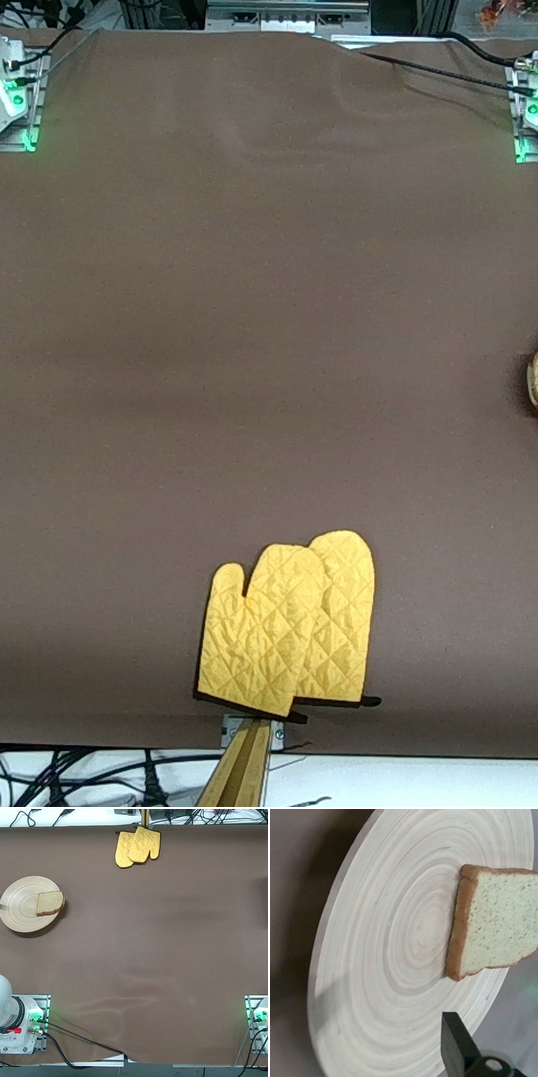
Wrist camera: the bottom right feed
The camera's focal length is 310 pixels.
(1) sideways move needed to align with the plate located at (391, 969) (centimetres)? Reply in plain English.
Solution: About 2.8cm right.
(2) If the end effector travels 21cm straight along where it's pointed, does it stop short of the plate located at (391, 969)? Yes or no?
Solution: no
